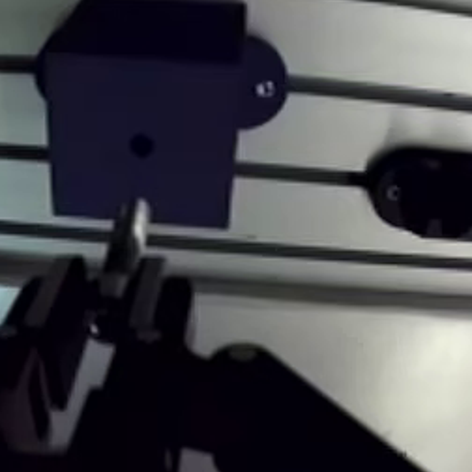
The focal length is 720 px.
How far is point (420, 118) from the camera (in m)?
0.346
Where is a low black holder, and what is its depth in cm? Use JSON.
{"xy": [162, 81], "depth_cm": 26.1}
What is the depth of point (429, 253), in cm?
39.6
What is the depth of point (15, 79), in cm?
33.5
